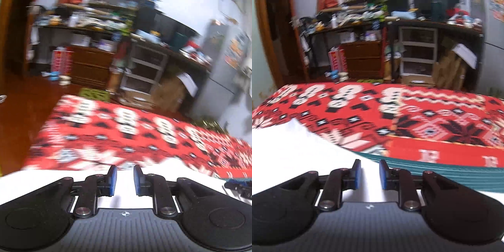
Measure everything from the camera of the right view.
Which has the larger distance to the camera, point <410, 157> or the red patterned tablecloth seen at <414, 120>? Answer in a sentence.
Looking at point <410, 157> and the red patterned tablecloth seen at <414, 120>, the one further back is the red patterned tablecloth seen at <414, 120>.
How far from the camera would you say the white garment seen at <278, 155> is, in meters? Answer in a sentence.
The z-distance from the camera to the white garment seen at <278, 155> is 0.197 m.
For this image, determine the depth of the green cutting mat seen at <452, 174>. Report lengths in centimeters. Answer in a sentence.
From the viewpoint of this photo, the green cutting mat seen at <452, 174> is 17.5 cm away.
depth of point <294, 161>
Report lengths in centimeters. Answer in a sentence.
The estimated depth of point <294, 161> from the camera is 19.0 cm.
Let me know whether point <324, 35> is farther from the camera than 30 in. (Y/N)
Y
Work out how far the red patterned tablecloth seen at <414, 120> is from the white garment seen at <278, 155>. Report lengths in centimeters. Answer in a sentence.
Going straight from the red patterned tablecloth seen at <414, 120> to the white garment seen at <278, 155> covers 25.9 cm.
